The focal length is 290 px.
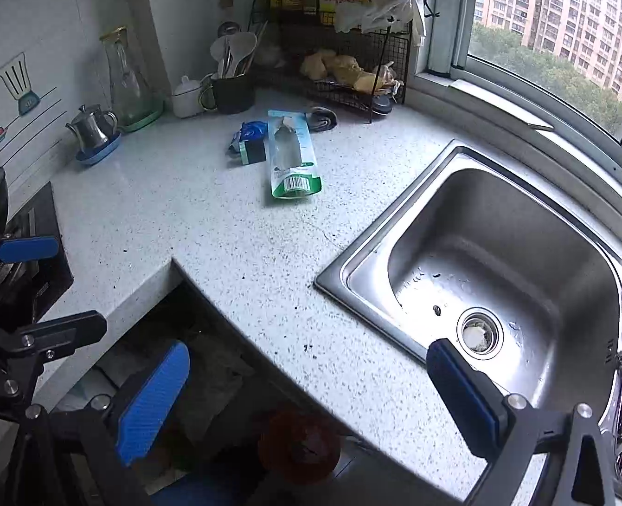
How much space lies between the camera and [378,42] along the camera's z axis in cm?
44.7

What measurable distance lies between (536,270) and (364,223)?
0.408 metres

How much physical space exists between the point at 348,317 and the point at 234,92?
19.78 inches

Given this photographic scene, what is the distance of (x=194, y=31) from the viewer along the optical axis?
1.522 feet

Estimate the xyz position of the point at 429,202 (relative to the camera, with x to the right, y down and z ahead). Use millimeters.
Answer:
(168, -72, 373)

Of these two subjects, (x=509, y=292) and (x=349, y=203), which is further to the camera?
(x=509, y=292)

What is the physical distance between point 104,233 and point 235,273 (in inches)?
9.52

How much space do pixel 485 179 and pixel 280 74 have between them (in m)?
0.502

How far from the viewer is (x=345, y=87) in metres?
0.491

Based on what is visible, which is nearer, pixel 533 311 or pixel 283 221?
pixel 283 221

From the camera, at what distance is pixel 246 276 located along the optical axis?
0.960ft

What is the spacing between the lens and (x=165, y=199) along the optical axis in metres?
0.378

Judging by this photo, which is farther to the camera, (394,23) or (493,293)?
(493,293)

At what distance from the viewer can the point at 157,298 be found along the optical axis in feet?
1.062

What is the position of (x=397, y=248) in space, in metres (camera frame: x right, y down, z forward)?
(0.106, -0.006, 0.336)

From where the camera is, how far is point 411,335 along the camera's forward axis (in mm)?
242

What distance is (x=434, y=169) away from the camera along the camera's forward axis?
1.319 feet

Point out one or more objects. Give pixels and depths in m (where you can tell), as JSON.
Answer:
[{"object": "small dark box", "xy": [253, 151], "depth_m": 0.405}, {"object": "red bin", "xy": [300, 447], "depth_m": 0.710}, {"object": "hob", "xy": [53, 277]}, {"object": "steel sink", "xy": [492, 268], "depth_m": 0.498}]
